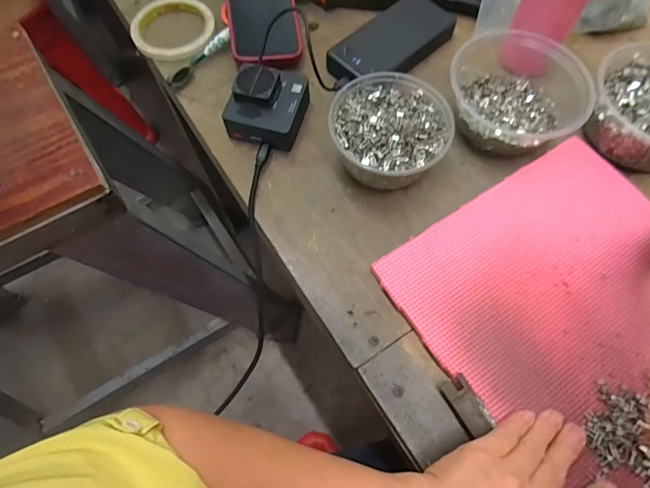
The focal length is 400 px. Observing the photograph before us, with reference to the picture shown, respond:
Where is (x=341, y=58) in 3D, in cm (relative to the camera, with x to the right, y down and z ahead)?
(2.0, -20.8, 45.2)

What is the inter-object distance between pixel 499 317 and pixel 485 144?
175 millimetres

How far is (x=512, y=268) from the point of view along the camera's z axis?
35.8 cm

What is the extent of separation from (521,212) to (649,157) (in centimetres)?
13.9

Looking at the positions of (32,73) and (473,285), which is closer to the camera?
(473,285)

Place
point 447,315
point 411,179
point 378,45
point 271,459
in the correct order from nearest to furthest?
point 271,459 < point 447,315 < point 411,179 < point 378,45

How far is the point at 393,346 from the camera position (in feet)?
1.147

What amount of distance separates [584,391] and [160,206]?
977 mm

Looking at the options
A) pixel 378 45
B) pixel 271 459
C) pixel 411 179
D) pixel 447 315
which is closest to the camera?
pixel 271 459

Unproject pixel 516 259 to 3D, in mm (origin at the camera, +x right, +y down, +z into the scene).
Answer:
(176, 14, 362)

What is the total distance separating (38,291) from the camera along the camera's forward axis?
3.503 feet

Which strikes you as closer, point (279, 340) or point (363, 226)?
point (363, 226)

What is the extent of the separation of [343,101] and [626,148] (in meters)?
0.283

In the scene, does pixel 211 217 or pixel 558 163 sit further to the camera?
pixel 211 217

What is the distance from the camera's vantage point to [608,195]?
1.265ft

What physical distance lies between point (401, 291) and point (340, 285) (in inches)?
2.22

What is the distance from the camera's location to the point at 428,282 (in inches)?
14.01

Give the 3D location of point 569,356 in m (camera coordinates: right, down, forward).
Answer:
(0.205, 0.094, 0.331)

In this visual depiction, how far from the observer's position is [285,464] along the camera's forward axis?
28.3 centimetres

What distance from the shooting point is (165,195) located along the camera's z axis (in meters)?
1.020

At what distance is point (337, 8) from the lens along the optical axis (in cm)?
50.8

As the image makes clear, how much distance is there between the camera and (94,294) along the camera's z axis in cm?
106.7

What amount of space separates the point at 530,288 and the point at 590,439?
12.3cm
